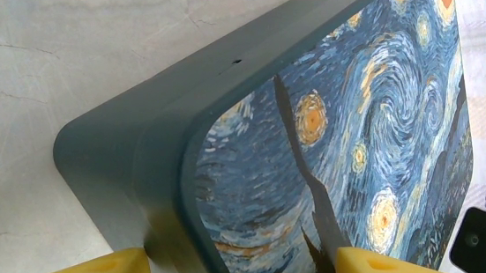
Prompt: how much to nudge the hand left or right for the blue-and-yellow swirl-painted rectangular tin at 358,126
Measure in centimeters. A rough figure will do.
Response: The arm's lateral step to align the jaws with the blue-and-yellow swirl-painted rectangular tin at 358,126 is 3 centimeters to the right.

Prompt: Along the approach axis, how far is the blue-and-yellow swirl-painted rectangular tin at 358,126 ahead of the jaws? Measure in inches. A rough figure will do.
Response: The axial distance from the jaws to the blue-and-yellow swirl-painted rectangular tin at 358,126 is 1 inch.

